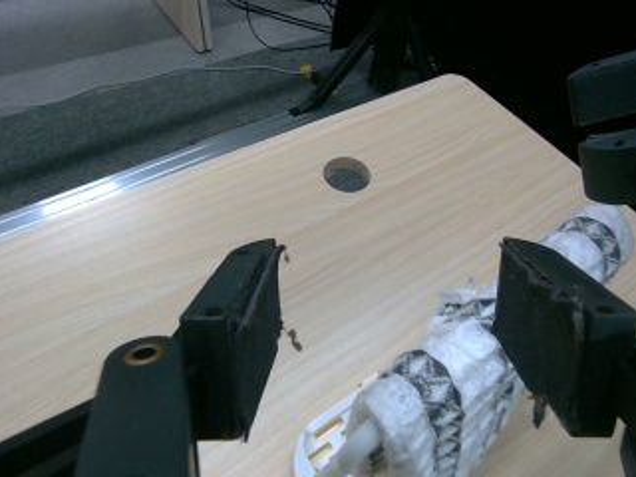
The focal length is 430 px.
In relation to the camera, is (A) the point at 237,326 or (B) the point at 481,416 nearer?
(A) the point at 237,326

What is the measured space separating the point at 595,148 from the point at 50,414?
0.34 metres

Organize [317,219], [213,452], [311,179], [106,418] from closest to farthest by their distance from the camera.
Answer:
1. [106,418]
2. [213,452]
3. [317,219]
4. [311,179]

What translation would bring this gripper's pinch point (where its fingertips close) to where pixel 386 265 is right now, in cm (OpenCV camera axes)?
(4.2, 1.6, 27.0)

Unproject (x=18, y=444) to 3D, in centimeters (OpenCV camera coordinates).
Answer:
(-4.0, 2.8, 6.2)

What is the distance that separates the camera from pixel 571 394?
0.222ft

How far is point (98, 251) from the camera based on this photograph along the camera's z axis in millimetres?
372

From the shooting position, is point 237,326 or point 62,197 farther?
point 62,197

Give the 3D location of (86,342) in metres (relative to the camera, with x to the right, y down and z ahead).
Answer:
(-0.167, 0.076, 0.327)

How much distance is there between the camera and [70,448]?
6.5 centimetres

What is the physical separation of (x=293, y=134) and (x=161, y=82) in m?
1.17

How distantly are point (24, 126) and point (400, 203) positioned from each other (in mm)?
1297

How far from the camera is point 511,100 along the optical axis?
3.720 feet

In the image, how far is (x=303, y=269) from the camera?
37.4cm

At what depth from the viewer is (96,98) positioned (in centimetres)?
139.2

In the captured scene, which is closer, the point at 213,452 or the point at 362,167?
the point at 213,452

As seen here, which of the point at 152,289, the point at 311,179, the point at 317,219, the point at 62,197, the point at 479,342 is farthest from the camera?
the point at 62,197

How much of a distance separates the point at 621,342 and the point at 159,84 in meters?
1.59

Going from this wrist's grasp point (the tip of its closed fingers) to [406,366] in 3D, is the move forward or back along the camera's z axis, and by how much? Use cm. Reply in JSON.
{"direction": "forward", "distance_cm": 2.0}

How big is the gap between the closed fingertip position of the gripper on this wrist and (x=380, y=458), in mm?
67

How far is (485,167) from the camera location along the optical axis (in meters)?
0.46

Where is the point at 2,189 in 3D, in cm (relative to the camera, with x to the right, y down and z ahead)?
(-79.7, -12.4, 116.5)

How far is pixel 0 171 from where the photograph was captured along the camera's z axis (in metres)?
1.20

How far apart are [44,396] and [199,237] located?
6.18 inches

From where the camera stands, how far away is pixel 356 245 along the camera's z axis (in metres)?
0.39

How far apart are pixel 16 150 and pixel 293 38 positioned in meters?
0.99

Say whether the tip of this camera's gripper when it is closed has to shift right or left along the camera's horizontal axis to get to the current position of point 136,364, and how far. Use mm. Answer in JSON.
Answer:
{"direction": "left", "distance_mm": 47}
